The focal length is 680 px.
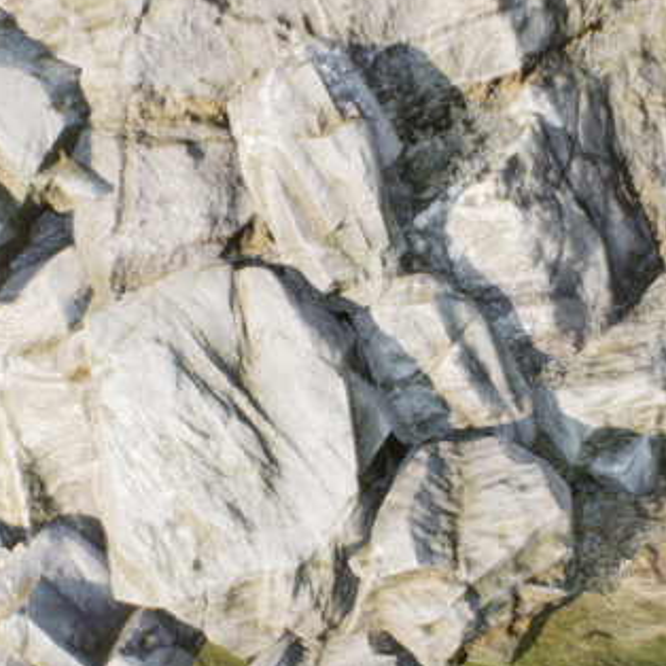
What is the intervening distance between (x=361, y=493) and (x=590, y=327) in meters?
5.66

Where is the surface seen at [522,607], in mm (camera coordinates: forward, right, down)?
(10303, 2978, 4355)

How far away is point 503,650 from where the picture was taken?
34.1ft

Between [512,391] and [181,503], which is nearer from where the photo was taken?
[181,503]

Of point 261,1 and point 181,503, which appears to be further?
point 261,1

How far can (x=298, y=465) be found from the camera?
36.7 feet

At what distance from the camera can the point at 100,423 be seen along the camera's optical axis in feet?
38.7

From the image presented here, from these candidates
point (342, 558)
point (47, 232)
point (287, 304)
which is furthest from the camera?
point (47, 232)

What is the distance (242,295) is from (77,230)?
3.41 m

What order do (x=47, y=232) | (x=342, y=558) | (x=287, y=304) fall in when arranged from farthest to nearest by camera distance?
(x=47, y=232) → (x=287, y=304) → (x=342, y=558)

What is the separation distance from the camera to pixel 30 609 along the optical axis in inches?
435

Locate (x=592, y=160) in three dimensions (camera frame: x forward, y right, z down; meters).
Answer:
(14.03, 4.93, -3.16)

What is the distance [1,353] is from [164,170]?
4.57m

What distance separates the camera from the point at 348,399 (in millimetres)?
11407

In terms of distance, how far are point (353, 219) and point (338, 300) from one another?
150cm

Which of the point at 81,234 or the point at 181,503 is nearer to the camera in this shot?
the point at 181,503

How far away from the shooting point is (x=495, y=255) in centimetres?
1314

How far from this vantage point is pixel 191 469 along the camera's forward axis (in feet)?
36.4

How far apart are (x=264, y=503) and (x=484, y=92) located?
28.2ft

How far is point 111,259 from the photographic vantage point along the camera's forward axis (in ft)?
41.0

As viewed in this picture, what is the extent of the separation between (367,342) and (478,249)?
8.70 feet

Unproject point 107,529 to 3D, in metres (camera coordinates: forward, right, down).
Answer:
(12.06, -4.24, 3.70)

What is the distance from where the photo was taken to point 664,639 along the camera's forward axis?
33.3 ft
